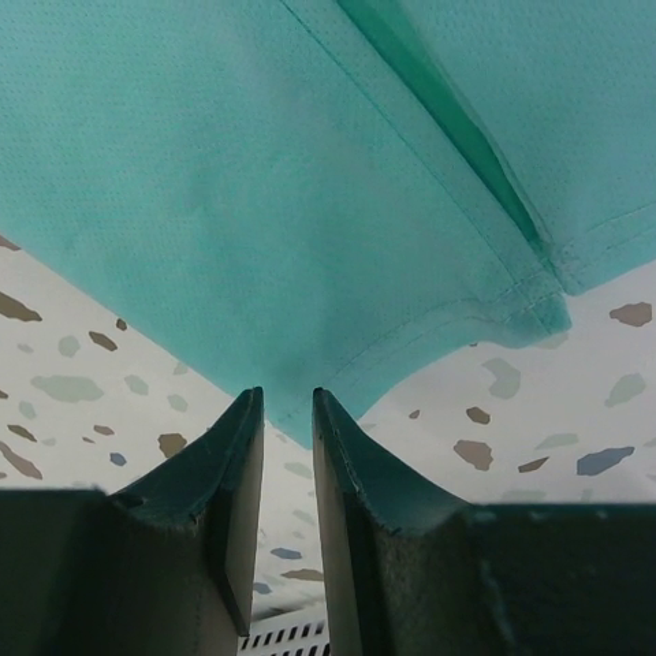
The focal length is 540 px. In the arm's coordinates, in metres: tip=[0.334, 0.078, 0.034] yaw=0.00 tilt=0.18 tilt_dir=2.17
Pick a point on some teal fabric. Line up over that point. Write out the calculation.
Teal fabric: at (223, 167)
Spot straight below the gripper: (294, 345)
Error right in the image ≈ -0.018 m
Error up in the image ≈ 0.056 m
Image right, in the arm's axes = (cos(yaw), sin(yaw)) = (cos(0.00), sin(0.00)) = (1.000, 0.000)
Image up, in the arm's axes = (-sin(yaw), cos(yaw)) = (0.000, 1.000)
Move = error right · image right + error up · image up = -0.018 · (1.000, 0.000) + 0.056 · (0.000, 1.000) = (-0.018, 0.056) m
Target = tip + move = (0.334, 0.078) + (-0.018, 0.056) = (0.316, 0.134) m
Distance to move = √((-0.018)² + 0.056²) = 0.059 m
Lined up to begin with (within 0.02 m)? 0.059 ≥ 0.02, so no
